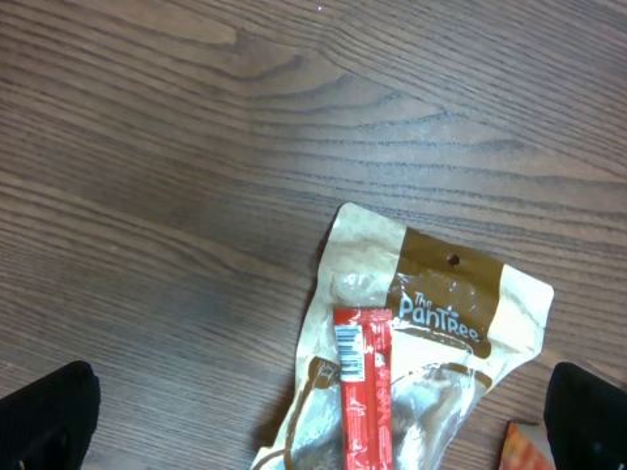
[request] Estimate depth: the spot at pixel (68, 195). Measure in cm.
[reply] Approx. 25.4 centimeters.
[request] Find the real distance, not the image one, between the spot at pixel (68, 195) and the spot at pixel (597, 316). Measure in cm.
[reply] Approx. 35.0 centimeters.
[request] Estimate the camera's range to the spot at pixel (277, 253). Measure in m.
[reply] Approx. 0.265 meters.
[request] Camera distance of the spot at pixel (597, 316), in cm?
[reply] Approx. 28.4 centimeters.
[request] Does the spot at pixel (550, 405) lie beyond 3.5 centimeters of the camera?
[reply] Yes.
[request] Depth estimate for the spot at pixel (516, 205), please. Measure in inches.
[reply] Approx. 10.6 inches.
